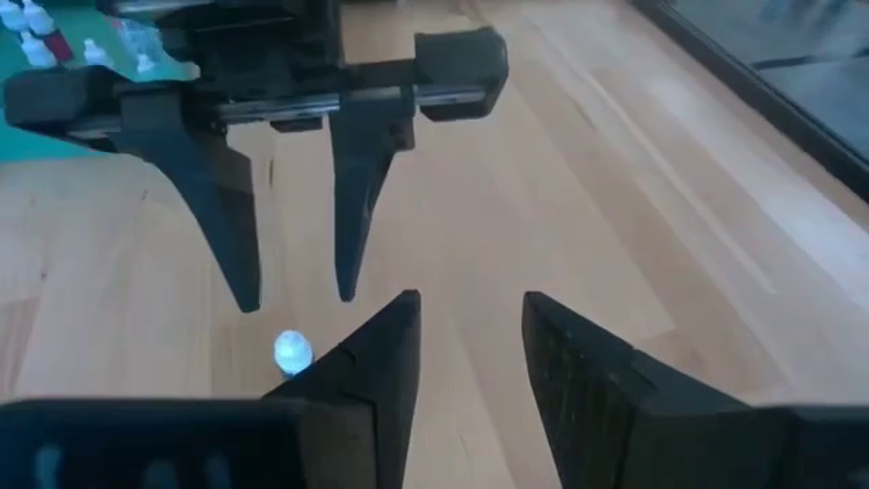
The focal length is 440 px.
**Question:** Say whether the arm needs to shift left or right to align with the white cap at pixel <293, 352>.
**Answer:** My answer: left.

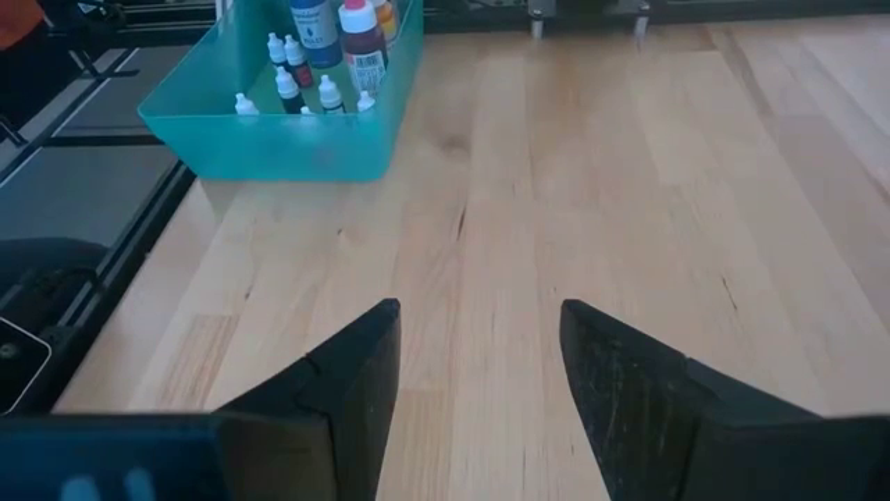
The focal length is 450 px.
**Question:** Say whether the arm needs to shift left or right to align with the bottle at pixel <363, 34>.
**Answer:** My answer: left.

